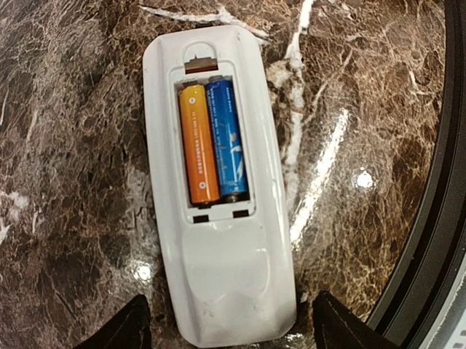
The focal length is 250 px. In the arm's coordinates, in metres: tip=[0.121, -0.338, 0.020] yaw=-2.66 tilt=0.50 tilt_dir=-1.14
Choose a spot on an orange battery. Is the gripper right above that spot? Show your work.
Orange battery: at (201, 167)
Going straight down, the gripper lands at: (232, 307)
Offset right in the image: about -0.010 m
Offset up in the image: about 0.056 m
Image right, in the arm's axes = (cos(yaw), sin(yaw)) = (cos(-2.66), sin(-2.66)) = (-0.886, -0.463)
Image up, in the arm's axes = (-sin(yaw), cos(yaw)) = (0.463, -0.886)
Move = offset right * image right + offset up * image up = -0.010 * (-0.886, -0.463) + 0.056 * (0.463, -0.886) = (0.035, -0.045) m
Goal = tip + move = (0.121, -0.338) + (0.035, -0.045) = (0.156, -0.383) m
Length of the move = sqrt(0.035^2 + (-0.045)^2) = 0.057 m
Lined up (within 0.02 m)? 0.057 >= 0.02, so no
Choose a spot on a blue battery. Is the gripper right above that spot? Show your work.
Blue battery: at (219, 91)
Going straight down, the gripper lands at: (232, 307)
Offset right in the image: about -0.003 m
Offset up in the image: about 0.084 m
Image right, in the arm's axes = (cos(yaw), sin(yaw)) = (cos(-2.66), sin(-2.66)) = (-0.886, -0.463)
Image up, in the arm's axes = (-sin(yaw), cos(yaw)) = (0.463, -0.886)
Move = offset right * image right + offset up * image up = -0.003 * (-0.886, -0.463) + 0.084 * (0.463, -0.886) = (0.042, -0.073) m
Goal = tip + move = (0.121, -0.338) + (0.042, -0.073) = (0.163, -0.411) m
Length of the move = sqrt(0.042^2 + (-0.073)^2) = 0.084 m
Lined up (within 0.02 m)? 0.084 >= 0.02, so no
